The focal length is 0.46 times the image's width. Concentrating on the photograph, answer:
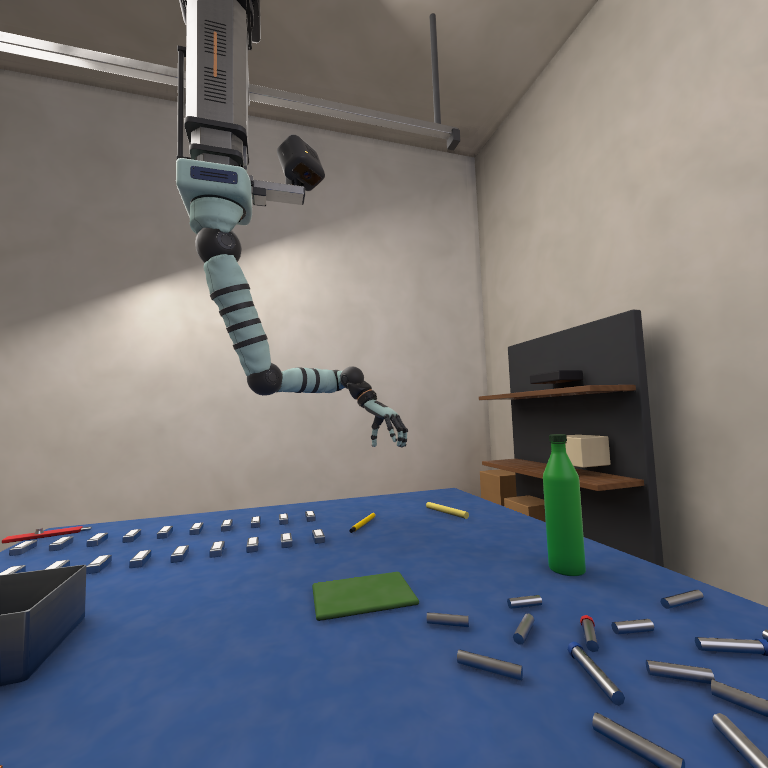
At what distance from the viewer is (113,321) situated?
228.1cm

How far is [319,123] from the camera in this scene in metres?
2.722

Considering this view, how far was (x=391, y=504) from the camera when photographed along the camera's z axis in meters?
1.396

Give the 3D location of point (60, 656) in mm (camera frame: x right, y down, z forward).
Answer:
(-473, 398, 548)

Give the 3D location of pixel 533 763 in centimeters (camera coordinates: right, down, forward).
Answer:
(14.3, 36.2, 35.8)

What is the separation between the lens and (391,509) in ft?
4.342

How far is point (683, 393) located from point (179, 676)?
1.900 meters

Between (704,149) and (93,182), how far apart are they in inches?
125.46

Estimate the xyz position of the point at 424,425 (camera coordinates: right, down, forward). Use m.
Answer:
(0.303, 0.311, 2.810)

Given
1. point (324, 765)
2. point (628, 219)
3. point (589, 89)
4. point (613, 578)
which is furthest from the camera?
point (589, 89)

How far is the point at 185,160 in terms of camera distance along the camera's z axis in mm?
933

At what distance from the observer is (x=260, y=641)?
0.569 meters

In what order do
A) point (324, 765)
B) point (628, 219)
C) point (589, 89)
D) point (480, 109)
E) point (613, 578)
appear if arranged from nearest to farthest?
point (324, 765)
point (613, 578)
point (628, 219)
point (589, 89)
point (480, 109)

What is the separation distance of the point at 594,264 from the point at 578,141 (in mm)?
723

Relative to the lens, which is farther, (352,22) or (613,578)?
(352,22)

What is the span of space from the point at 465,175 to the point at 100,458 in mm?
3309

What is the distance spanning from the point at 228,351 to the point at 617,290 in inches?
89.42

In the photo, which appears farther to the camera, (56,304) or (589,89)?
(56,304)

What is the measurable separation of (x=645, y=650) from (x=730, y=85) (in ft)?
6.446

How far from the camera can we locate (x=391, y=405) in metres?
2.748

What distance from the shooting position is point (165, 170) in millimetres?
2439

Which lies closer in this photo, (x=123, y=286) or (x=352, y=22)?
(x=352, y=22)

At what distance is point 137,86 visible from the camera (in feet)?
7.781
